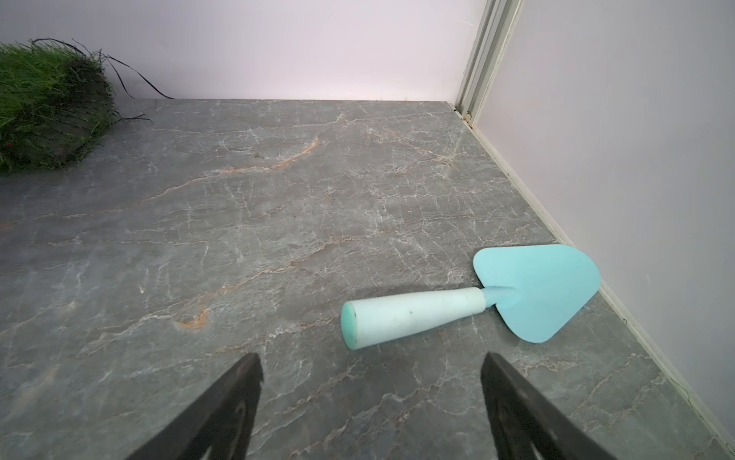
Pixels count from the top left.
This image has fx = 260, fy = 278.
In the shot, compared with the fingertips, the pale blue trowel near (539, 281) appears higher.
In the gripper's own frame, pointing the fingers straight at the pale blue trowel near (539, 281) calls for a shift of 5.2 in right and 1.6 in down.
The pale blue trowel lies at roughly 7.9 in from the camera.
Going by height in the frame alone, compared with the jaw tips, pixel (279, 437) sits lower.
